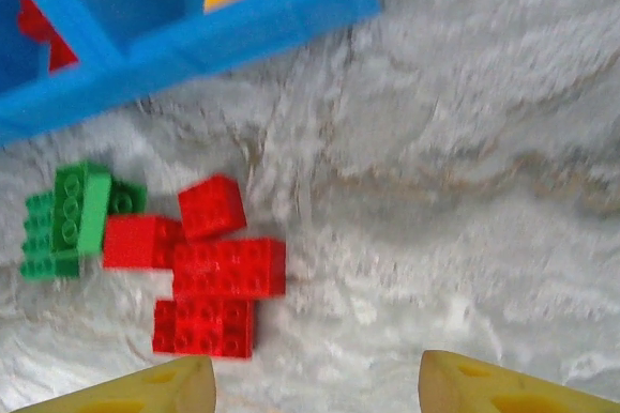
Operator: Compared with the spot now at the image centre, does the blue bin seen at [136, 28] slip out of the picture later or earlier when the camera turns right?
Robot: earlier
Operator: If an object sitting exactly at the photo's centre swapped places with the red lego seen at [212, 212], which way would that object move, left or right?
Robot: left
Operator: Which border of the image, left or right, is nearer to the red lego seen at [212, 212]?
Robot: left
